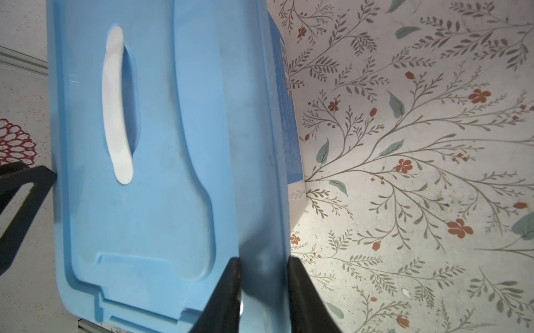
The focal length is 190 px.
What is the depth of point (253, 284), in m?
0.093
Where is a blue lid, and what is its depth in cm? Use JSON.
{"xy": [149, 237], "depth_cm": 13.1}
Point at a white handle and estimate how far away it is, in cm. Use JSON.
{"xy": [112, 73], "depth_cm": 14.2}
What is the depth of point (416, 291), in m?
0.208
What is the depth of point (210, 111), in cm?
10.7
